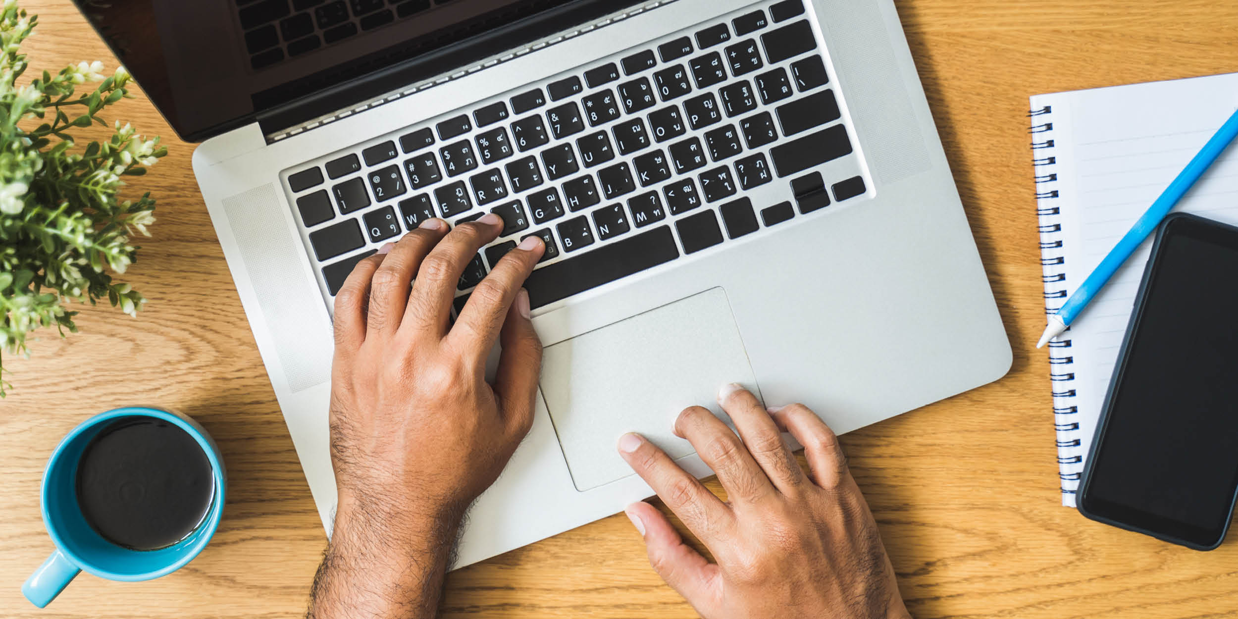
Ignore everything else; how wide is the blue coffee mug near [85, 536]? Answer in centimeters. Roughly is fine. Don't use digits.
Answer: Eight centimetres
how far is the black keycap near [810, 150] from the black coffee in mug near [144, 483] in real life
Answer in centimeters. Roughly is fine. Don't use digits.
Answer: Thirty-eight centimetres
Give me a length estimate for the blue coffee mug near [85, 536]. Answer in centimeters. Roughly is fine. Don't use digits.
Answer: Twelve centimetres
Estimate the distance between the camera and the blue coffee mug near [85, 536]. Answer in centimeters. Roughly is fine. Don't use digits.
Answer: Forty-two centimetres
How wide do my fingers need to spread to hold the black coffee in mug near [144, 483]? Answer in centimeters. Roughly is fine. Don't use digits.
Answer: Seven centimetres
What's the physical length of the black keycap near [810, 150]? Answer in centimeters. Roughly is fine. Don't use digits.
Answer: Four centimetres
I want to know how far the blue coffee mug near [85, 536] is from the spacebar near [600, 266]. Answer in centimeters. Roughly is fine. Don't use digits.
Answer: Twenty-nine centimetres
